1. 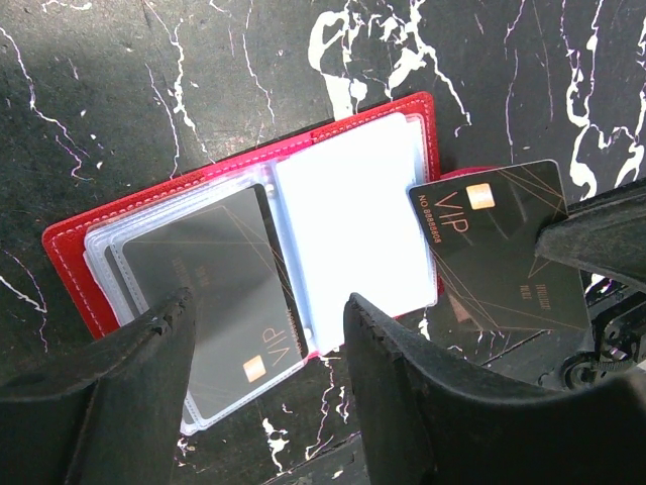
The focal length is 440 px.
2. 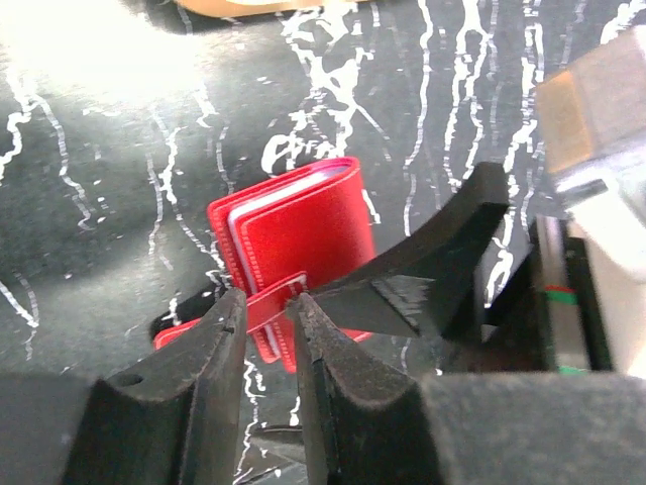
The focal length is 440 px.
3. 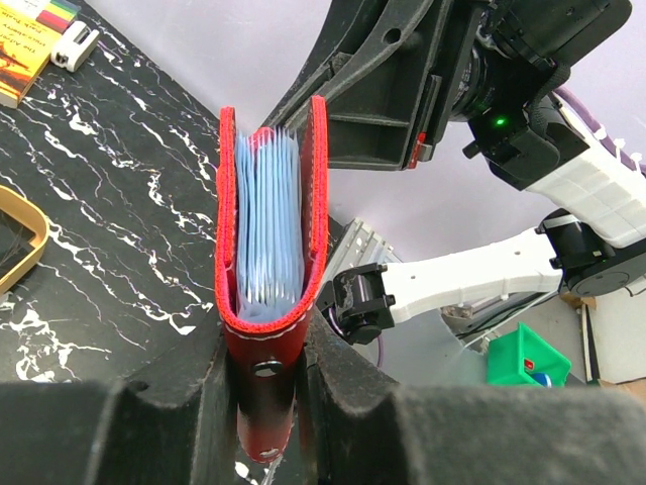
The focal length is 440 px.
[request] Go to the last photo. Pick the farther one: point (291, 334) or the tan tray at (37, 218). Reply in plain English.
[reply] The tan tray at (37, 218), by depth.
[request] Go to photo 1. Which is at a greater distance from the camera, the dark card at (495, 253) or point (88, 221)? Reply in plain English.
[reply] The dark card at (495, 253).
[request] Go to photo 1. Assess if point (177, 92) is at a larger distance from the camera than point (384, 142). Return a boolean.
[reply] false
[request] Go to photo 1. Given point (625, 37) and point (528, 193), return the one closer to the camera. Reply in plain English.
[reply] Going with point (528, 193).
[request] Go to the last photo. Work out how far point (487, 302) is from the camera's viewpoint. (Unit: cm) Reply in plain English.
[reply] Somewhere near 85.8 cm.
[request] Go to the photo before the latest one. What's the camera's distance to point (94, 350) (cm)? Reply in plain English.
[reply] It's roughly 19.9 cm from the lens.
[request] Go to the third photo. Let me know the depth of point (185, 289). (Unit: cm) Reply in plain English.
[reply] Point (185, 289) sits about 55.4 cm away.
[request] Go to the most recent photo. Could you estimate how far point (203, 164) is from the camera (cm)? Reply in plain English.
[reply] Depth: 70.0 cm.
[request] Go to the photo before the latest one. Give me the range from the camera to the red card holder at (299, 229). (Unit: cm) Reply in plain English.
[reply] The red card holder at (299, 229) sits about 21.8 cm away.
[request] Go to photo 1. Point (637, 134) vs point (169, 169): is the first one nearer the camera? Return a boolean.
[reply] false
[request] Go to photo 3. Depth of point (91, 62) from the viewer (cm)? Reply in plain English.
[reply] It's 67.2 cm away.
